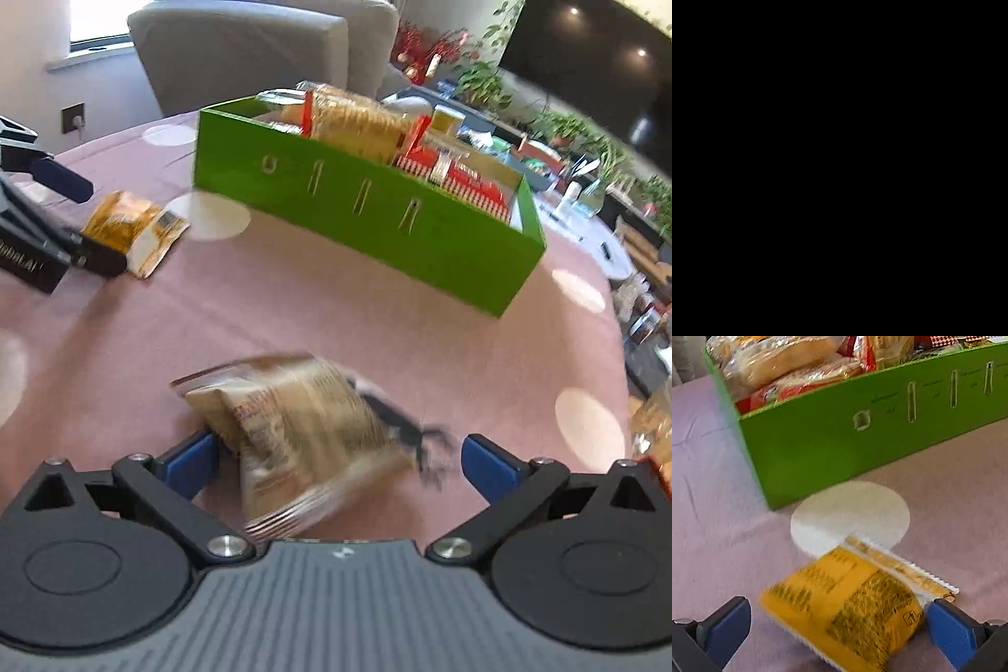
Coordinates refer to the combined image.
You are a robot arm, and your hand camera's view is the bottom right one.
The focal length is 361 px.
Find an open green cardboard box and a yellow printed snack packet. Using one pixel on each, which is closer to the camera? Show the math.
Open green cardboard box: at (885, 415), depth ≈ 22.3 cm
Yellow printed snack packet: at (847, 607), depth ≈ 14.6 cm
Depths: 14.6 < 22.3
Closer: yellow printed snack packet
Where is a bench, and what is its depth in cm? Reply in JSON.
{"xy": [694, 535], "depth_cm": 22.7}
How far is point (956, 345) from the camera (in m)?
0.248
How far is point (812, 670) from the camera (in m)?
0.154
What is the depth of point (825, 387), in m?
0.194
